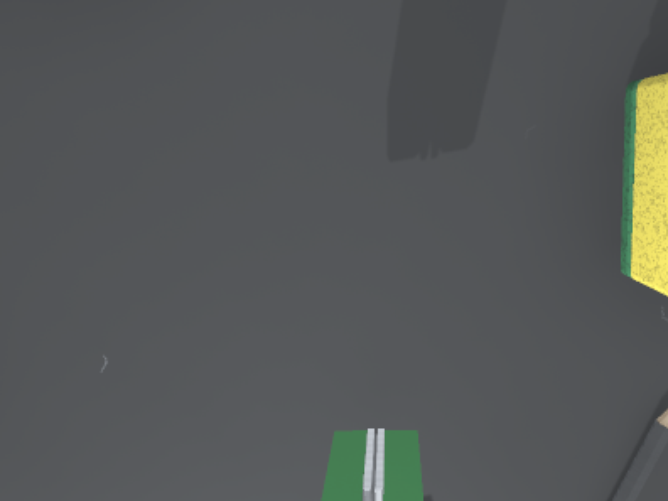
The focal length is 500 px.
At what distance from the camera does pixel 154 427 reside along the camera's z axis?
19.0 cm

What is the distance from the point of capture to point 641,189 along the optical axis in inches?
5.90

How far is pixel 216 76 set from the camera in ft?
0.535

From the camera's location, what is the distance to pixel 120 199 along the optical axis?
0.173m

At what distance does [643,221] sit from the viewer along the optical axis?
5.92 inches

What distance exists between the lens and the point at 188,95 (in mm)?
165

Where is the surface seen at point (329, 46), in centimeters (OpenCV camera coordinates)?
(0.0, -6.3, 15.9)

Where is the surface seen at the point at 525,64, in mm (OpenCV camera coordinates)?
(62, -60, 157)

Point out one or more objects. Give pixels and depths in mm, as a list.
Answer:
- pencil [624,496]: 182 mm

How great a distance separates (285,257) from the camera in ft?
0.571

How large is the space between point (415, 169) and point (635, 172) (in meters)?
0.072

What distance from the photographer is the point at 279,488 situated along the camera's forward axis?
0.194 meters
